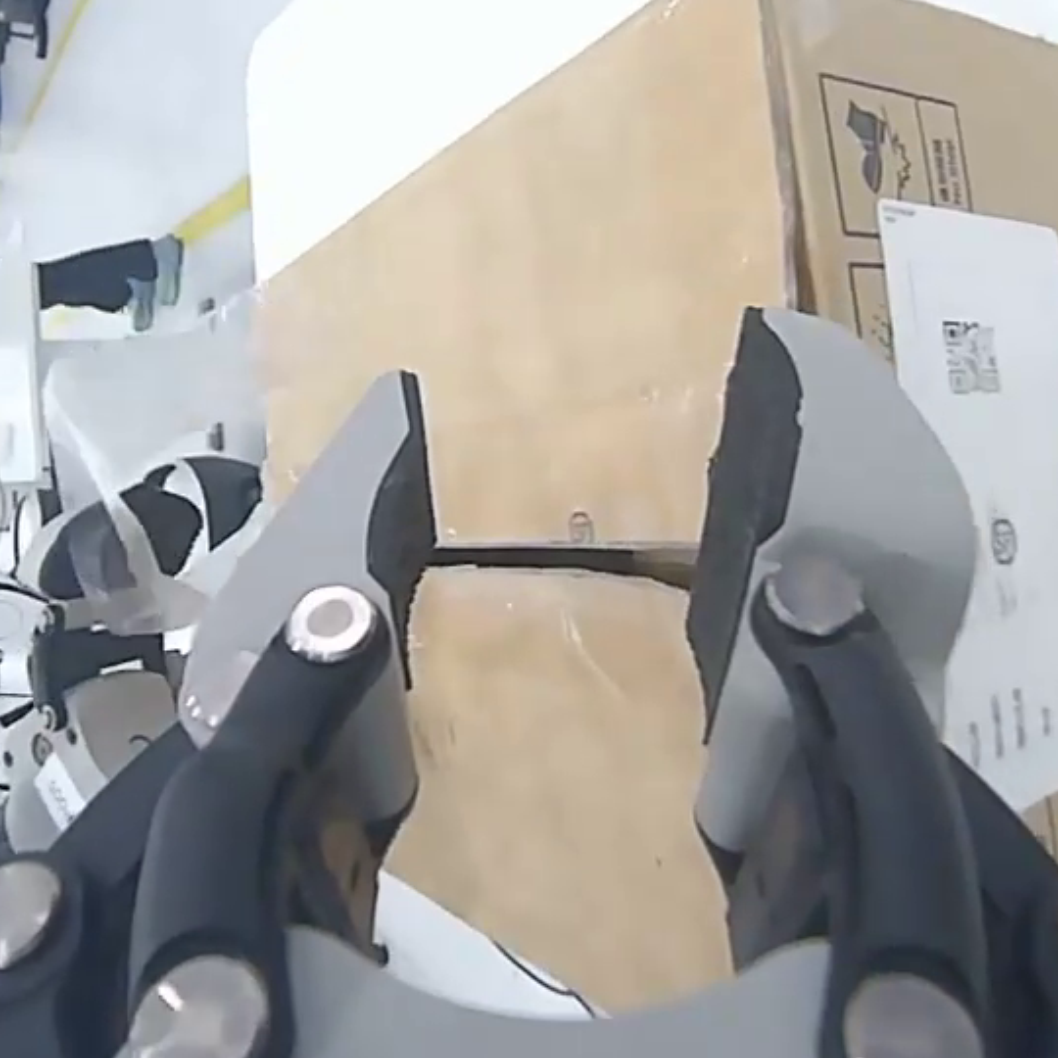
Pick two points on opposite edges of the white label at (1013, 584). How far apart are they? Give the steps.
Real span ≈ 12.5 cm
Opposite edges: (967, 214), (1040, 799)
Span in pixels = √((1040 − 967)² + (799 − 214)²) = 590 px
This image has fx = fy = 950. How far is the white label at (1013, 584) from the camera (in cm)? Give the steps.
Distance from the camera = focal length × real span ÷ span in pixels = 950 × 12.5 ÷ 590 = 20.1 cm
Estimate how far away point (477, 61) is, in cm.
56.6
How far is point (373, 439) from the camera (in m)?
0.112
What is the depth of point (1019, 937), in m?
0.068
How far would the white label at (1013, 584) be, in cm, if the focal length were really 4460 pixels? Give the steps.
Distance from the camera = focal length × real span ÷ span in pixels = 4460 × 12.5 ÷ 590 = 94.5 cm
